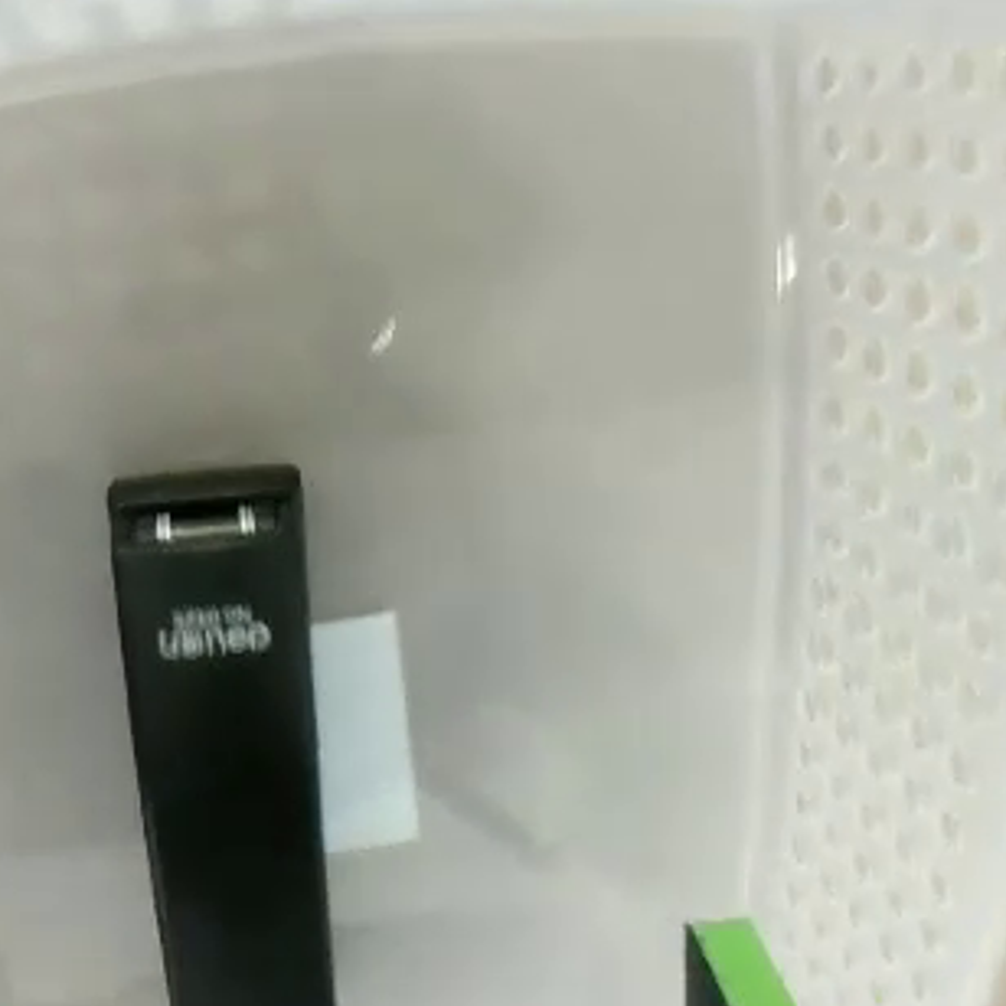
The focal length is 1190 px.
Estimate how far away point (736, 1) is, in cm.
16.6
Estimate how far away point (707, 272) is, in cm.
19.3
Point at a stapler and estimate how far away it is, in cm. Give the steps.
Location: (233, 808)
Edges: (145, 822), (321, 810)
Size in pixels = √((321 - 145)² + (822 - 810)²) = 176 px
Real size ≈ 2.7 cm
Depth = focal length · real size / size in pixels = 1190 · 2.7 / 176 = 18.3 cm
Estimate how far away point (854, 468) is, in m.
0.193
